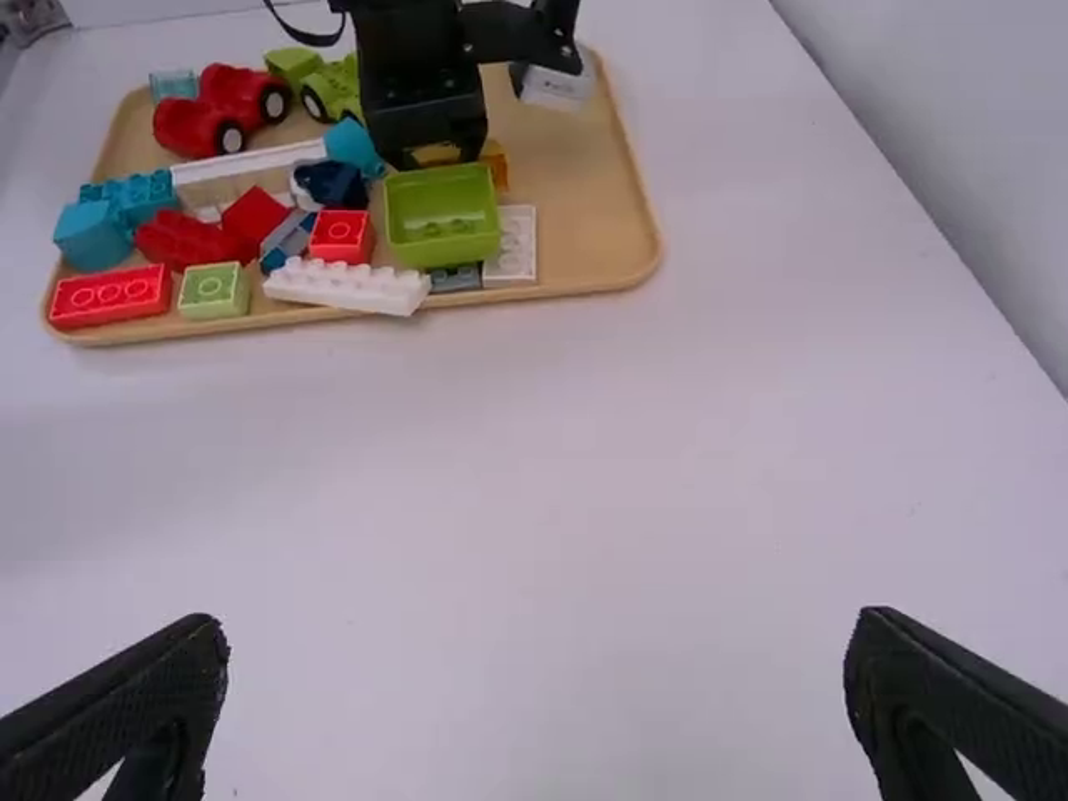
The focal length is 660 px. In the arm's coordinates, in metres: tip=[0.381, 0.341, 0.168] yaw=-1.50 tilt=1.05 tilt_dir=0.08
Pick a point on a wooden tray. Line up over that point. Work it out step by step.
Wooden tray: at (631, 217)
Going straight down, the gripper lands at: (548, 779)
Offset right in the picture ≈ 0.059 m
Offset up in the picture ≈ 0.327 m
Picture right, in the arm's axes = (cos(yaw), sin(yaw)) = (cos(-1.50), sin(-1.50)) = (0.071, -0.997)
Picture up, in the arm's axes = (-sin(yaw), cos(yaw)) = (0.997, 0.071)
Move = offset right * picture right + offset up * picture up = 0.059 * (0.071, -0.997) + 0.327 * (0.997, 0.071) = (0.330, -0.036) m
Goal = tip + move = (0.381, 0.341) + (0.330, -0.036) = (0.711, 0.305) m
Length of the move = sqrt(0.330^2 + (-0.036)^2) = 0.332 m
Lined up already (within 0.02 m)? 0.332 >= 0.02, so no
